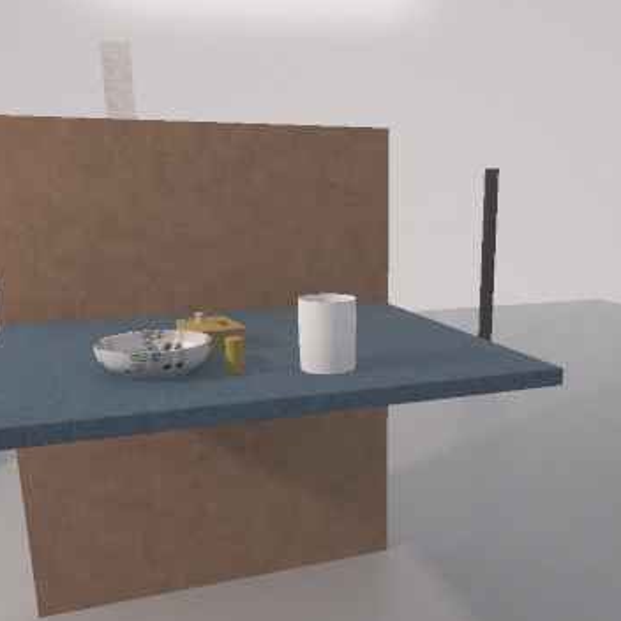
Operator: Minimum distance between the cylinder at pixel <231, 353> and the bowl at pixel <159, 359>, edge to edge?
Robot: about 2.9 cm
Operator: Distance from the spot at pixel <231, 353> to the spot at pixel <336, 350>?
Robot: about 16.2 cm
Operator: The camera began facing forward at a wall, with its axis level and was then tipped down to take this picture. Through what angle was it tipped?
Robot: about 9°
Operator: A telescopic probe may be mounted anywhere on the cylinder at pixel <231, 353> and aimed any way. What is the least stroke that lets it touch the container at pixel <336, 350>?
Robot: about 8.9 cm
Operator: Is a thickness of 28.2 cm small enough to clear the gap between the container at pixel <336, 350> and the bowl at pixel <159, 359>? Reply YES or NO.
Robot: NO
